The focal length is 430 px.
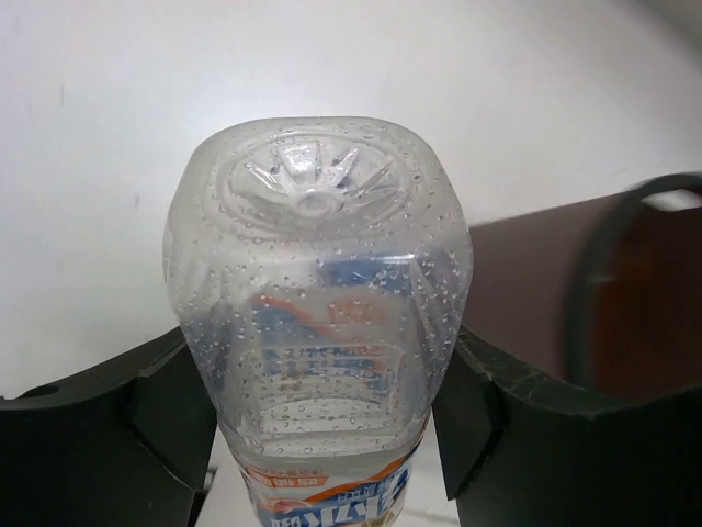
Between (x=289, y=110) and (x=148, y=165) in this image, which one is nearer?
(x=148, y=165)

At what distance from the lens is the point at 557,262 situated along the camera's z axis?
258 millimetres

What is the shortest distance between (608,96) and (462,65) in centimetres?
22.1

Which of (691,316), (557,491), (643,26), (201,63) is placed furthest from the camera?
(643,26)

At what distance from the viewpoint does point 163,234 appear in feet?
1.253

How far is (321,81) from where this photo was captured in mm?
428

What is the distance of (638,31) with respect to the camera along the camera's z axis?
0.565 metres

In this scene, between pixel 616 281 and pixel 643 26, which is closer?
pixel 616 281

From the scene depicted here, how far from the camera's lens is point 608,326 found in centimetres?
38.2

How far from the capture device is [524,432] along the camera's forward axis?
0.066 metres

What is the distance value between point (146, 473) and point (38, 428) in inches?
1.41

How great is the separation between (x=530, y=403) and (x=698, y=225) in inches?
12.55

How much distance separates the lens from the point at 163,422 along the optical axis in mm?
91

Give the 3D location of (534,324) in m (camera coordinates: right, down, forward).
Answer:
(0.121, 0.036, 0.270)

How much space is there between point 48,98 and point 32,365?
0.730ft

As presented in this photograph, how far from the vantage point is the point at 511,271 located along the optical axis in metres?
0.312

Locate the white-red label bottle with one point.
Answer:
[318, 329]

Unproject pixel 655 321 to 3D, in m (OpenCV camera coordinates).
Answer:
(0.256, 0.044, 0.349)

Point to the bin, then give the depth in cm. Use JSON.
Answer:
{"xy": [517, 298], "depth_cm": 29.7}
